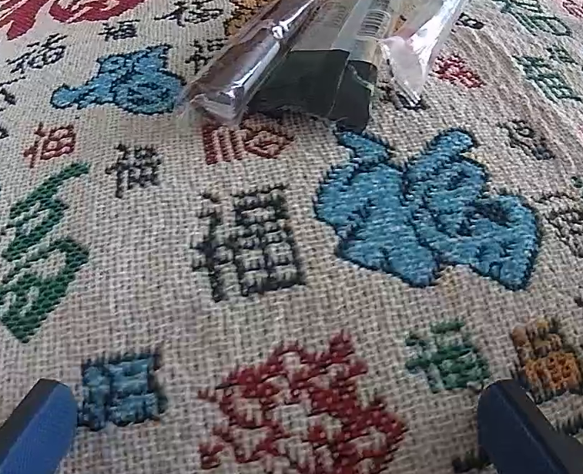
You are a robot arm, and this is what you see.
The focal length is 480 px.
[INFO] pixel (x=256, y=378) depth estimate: 11.3cm
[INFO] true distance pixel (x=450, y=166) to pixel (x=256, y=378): 9.9cm
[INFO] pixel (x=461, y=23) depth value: 22.7cm
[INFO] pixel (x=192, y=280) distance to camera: 12.9cm
